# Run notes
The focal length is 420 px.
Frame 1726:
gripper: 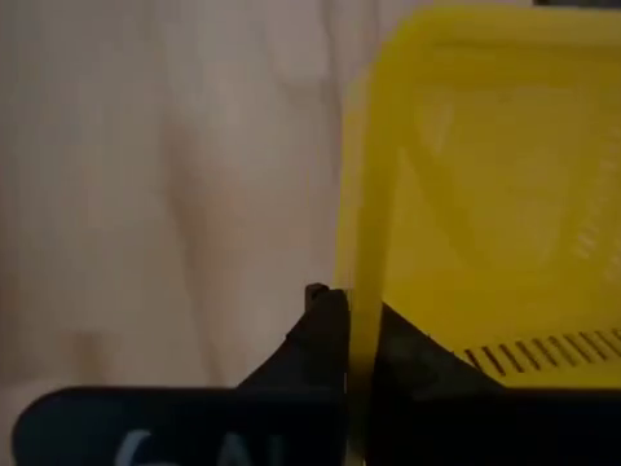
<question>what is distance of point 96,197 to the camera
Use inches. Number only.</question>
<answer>11.2</answer>
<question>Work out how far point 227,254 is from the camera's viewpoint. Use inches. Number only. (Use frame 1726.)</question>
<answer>12.2</answer>
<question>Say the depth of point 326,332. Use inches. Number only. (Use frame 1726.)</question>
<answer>3.1</answer>
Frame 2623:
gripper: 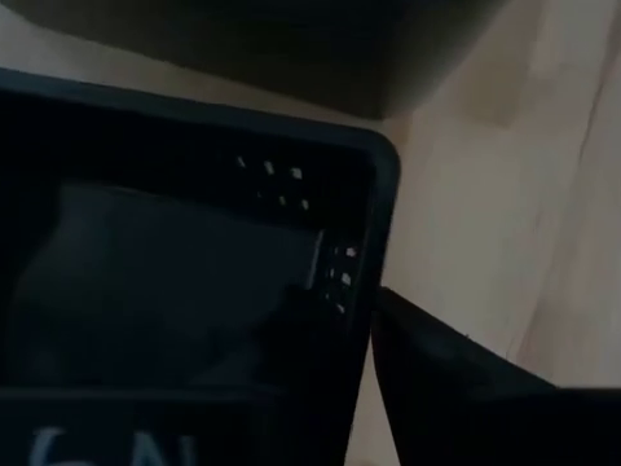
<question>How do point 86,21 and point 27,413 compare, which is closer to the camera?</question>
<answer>point 27,413</answer>
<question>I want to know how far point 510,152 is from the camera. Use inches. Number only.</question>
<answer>11.1</answer>
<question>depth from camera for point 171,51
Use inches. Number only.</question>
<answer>11.2</answer>
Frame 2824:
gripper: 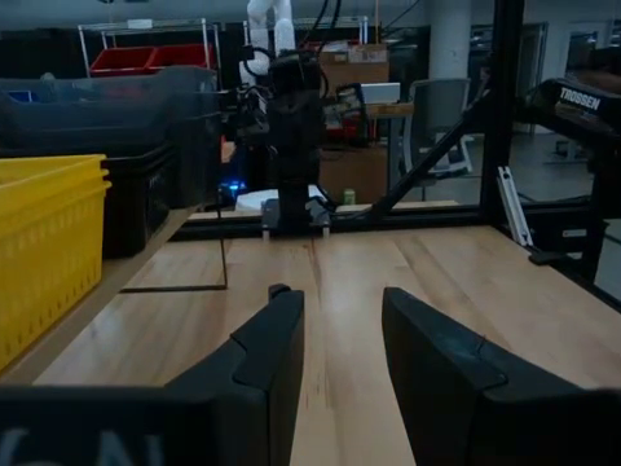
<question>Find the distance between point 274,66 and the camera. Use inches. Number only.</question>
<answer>22.3</answer>
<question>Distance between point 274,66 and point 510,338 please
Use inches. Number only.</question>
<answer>17.4</answer>
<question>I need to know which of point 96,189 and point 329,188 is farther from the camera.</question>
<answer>point 329,188</answer>
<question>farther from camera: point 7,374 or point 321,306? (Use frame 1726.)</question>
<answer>point 7,374</answer>
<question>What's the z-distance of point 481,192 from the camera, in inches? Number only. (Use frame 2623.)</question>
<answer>11.0</answer>
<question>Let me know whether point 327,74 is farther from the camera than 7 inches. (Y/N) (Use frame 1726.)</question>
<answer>Y</answer>
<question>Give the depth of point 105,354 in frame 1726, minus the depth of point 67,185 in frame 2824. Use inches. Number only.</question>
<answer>3.4</answer>
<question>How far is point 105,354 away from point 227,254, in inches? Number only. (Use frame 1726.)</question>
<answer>4.2</answer>
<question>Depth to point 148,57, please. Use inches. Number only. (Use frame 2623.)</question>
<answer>12.0</answer>
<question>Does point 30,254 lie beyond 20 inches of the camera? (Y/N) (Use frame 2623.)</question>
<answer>N</answer>
